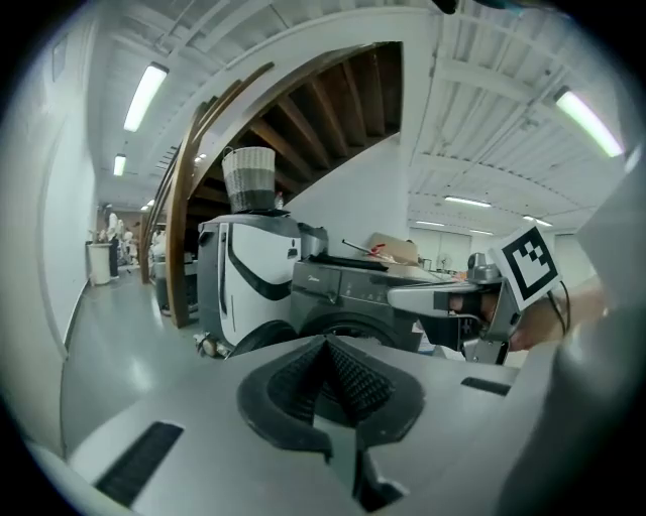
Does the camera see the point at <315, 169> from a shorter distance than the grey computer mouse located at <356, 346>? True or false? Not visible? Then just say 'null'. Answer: null
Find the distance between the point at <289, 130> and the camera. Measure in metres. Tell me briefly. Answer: Roughly 1.094 metres.
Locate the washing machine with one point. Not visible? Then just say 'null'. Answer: <353, 287>
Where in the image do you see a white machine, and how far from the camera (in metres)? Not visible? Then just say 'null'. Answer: <247, 267>, 0.787 metres
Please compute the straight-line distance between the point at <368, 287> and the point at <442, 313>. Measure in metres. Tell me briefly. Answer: roughly 0.375 metres
